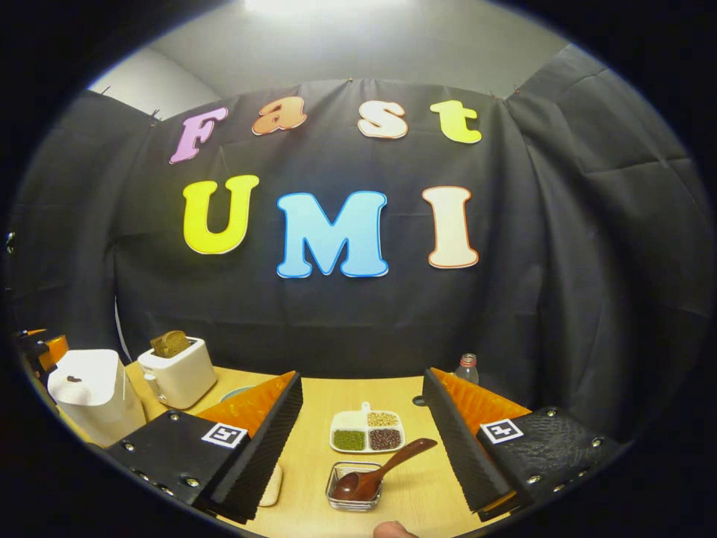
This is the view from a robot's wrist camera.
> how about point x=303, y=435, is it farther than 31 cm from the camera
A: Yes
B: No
A
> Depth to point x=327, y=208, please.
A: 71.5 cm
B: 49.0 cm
A
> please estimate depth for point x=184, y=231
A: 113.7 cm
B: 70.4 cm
B
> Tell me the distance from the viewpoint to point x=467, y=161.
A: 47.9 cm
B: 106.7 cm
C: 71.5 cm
C
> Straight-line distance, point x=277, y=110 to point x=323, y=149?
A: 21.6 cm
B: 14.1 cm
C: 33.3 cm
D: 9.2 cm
C
